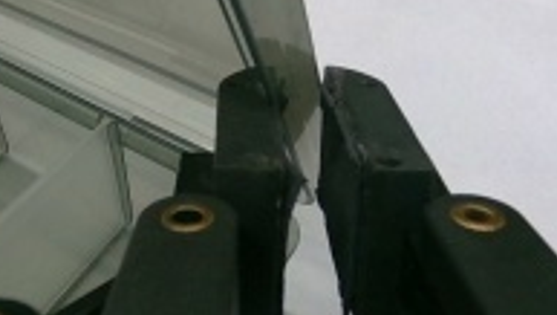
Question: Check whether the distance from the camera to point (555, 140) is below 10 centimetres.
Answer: No

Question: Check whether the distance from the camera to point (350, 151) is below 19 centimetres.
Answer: Yes

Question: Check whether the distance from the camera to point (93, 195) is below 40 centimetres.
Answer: Yes

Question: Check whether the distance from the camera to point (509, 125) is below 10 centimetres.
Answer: No

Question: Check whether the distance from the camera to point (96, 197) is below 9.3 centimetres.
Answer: No

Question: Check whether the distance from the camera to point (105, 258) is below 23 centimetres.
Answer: Yes

